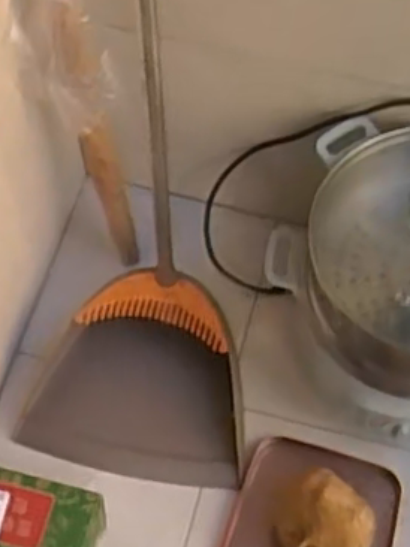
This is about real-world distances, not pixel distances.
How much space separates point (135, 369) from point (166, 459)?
11.7cm

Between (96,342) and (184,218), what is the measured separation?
260mm

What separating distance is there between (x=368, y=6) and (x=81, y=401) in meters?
0.55

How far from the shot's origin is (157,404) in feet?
3.50

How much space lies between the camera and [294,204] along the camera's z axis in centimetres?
115.1

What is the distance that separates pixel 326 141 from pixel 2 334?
1.477 ft

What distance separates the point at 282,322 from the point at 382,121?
0.958 ft

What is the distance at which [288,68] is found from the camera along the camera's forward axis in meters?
1.00

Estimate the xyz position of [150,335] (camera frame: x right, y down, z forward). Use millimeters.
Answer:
(-67, 77, 1073)

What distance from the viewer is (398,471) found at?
1.03 meters

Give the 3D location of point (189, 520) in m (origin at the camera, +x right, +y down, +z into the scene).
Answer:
(-0.019, 0.295, 1.020)

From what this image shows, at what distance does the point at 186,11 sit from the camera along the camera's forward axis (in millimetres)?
986

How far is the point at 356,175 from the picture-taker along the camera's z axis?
1.01 metres

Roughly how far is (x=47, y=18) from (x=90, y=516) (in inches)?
20.00

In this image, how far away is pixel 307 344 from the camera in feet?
3.64

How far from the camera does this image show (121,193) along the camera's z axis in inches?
43.19

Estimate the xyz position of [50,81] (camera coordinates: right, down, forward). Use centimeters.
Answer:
(-16.3, -20.0, 96.4)

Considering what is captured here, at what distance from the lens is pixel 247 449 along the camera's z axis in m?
1.05
